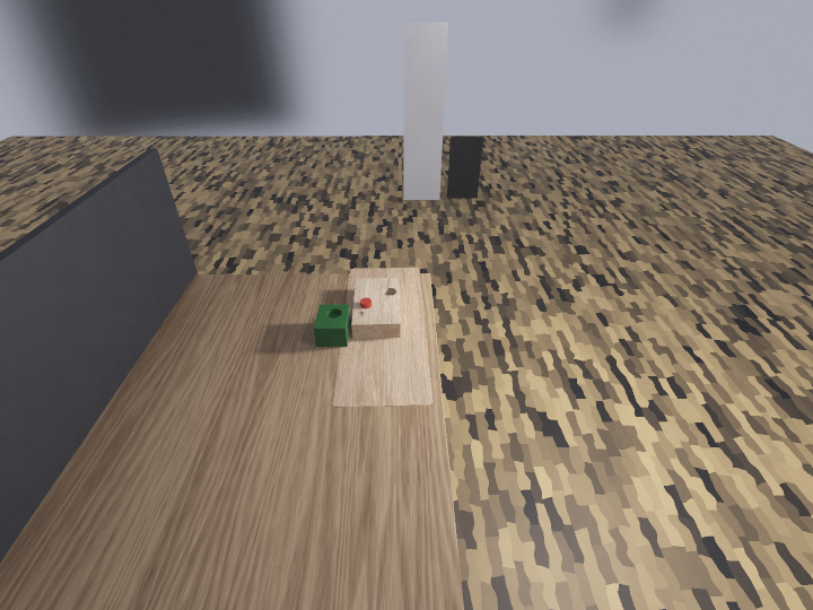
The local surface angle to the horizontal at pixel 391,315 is 0°.
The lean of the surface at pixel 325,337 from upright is 0°.
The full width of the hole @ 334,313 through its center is 38 millimeters.
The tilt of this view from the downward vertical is 54°.
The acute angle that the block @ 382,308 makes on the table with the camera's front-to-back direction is 3°.
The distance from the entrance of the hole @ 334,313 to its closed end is 16 millimeters.
